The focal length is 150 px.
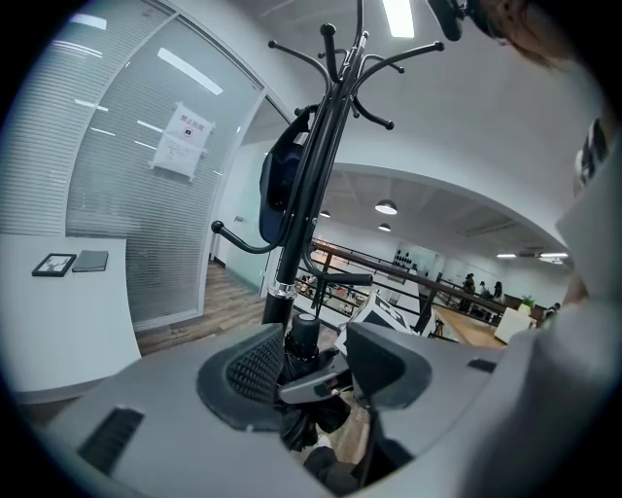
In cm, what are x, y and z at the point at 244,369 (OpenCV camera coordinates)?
(-3.7, 6.5, 6.3)

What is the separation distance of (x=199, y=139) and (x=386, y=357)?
1460 millimetres

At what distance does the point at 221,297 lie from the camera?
5.443ft

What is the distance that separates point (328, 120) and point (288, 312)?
34.7cm

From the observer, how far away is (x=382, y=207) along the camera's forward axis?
9.740 feet

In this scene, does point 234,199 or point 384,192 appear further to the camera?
point 384,192

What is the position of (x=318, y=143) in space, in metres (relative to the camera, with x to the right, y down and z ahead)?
(0.010, -0.175, 0.208)

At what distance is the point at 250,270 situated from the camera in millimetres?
2139

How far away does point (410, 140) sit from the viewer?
1359mm

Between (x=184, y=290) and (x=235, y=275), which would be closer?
(x=184, y=290)

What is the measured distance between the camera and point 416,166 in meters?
1.365

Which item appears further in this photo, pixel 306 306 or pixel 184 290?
pixel 306 306

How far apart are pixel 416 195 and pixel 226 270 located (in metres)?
4.196

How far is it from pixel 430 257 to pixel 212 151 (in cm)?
612.3

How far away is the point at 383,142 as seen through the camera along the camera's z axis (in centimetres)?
151.1

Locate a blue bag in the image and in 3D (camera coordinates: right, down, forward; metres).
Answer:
(281, 185), at (-0.060, -0.126, 0.266)

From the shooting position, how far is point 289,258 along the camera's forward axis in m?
0.231

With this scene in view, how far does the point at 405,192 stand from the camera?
9.202 ft
